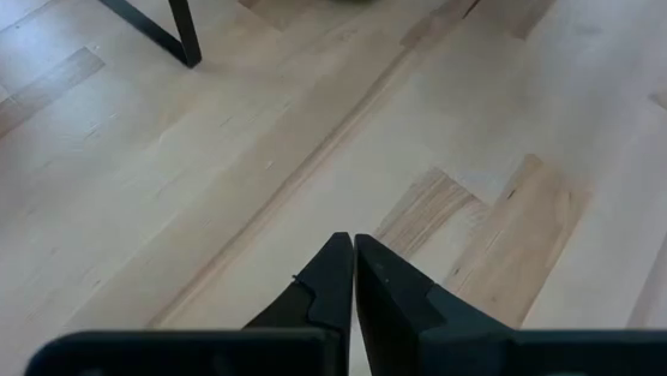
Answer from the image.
Query: Depth-wise, how much farther is the spot at (352, 133) than the spot at (356, 330)?
Result: 4cm
Query: Please verify whether the lens is less than 60cm from the spot at (499, 102). (yes/no)
Result: yes
Query: What's the range from the camera to the spot at (414, 73)?
Result: 26cm
Query: what's the real distance the spot at (277, 308) to the spot at (556, 214)
Result: 22cm
Query: What's the distance from my viewpoint to the spot at (336, 311)?
Result: 6cm
Query: Does the spot at (556, 214) fall at a range of less than 47cm from the camera? (yes/no)
Result: yes
Query: depth from camera for the spot at (277, 308)
Result: 6cm
